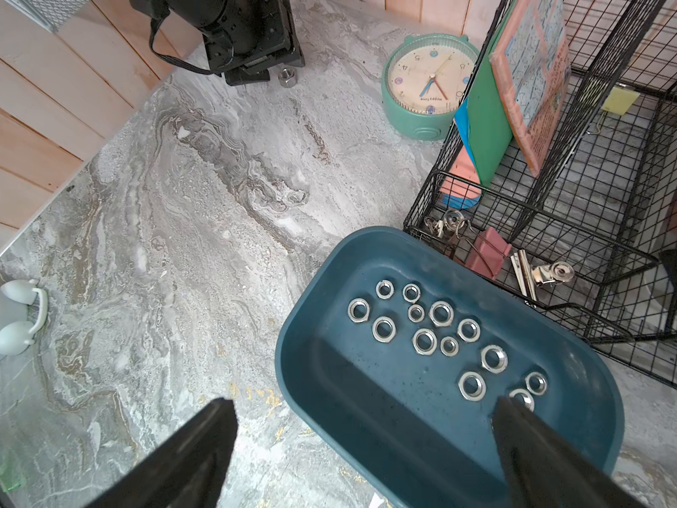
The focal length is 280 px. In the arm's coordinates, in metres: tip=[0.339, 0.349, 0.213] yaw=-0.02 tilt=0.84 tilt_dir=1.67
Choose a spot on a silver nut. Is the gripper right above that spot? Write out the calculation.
Silver nut: at (288, 78)
Where the gripper would land: (394, 384)
Error right in the image: about -0.147 m
Error up in the image: about 0.383 m
Image right, in the arm's axes = (cos(yaw), sin(yaw)) = (cos(-0.02), sin(-0.02)) = (1.000, -0.020)
Image up, in the arm's axes = (-sin(yaw), cos(yaw)) = (0.020, 1.000)
Move = error right * image right + error up * image up = -0.147 * (1.000, -0.020) + 0.383 * (0.020, 1.000) = (-0.139, 0.386) m
New position = tip + move = (0.339, 0.349) + (-0.139, 0.386) = (0.200, 0.735) m
Length of the move = sqrt((-0.139)^2 + 0.386^2) = 0.410 m
Lined up (within 0.02 m)? 0.410 >= 0.02, so no
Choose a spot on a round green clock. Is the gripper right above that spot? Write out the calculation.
Round green clock: at (429, 67)
Where the gripper would land: (394, 384)
Error right in the image: about 0.053 m
Error up in the image: about 0.343 m
Image right, in the arm's axes = (cos(yaw), sin(yaw)) = (cos(-0.02), sin(-0.02)) = (1.000, -0.020)
Image up, in the arm's axes = (-sin(yaw), cos(yaw)) = (0.020, 1.000)
Move = error right * image right + error up * image up = 0.053 * (1.000, -0.020) + 0.343 * (0.020, 1.000) = (0.060, 0.342) m
New position = tip + move = (0.339, 0.349) + (0.060, 0.342) = (0.399, 0.691) m
Length of the move = sqrt(0.060^2 + 0.342^2) = 0.347 m
Lined up (within 0.02 m)? 0.347 >= 0.02, so no
